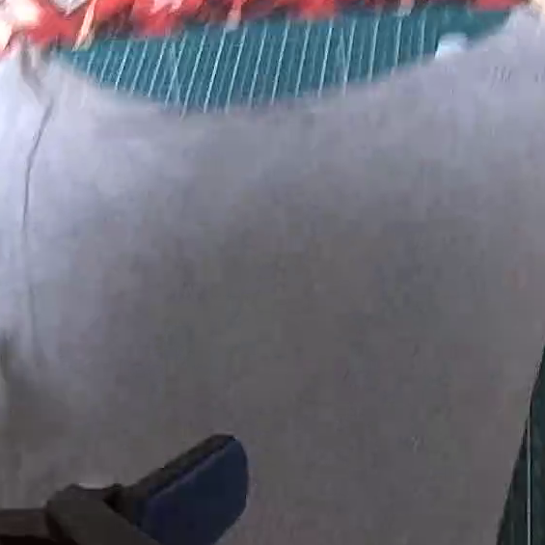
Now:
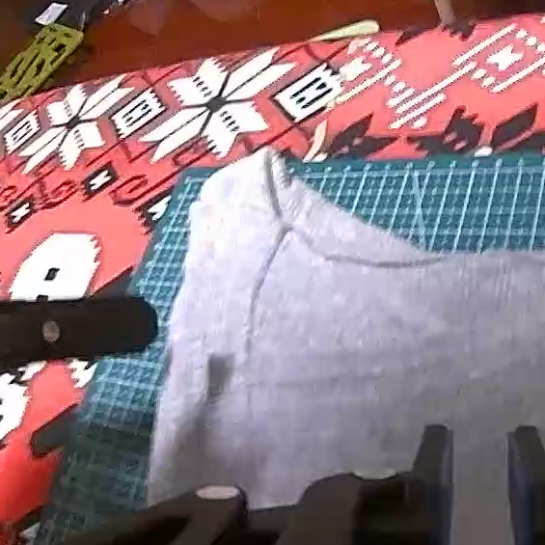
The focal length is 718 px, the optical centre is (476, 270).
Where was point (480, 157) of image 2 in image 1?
[229, 29]
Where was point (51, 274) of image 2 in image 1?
out of view
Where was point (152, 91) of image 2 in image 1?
out of view
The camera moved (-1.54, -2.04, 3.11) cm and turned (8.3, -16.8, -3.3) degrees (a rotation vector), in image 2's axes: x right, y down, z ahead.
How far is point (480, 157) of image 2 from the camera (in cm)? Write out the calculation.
In image 1: (229, 29)
Lens distortion: too large to triangulate
Depth by eye ≈ 29.8 cm
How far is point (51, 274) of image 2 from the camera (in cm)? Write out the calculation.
In image 1: out of view, so can't triangulate
Depth by eye ≈ 34.2 cm
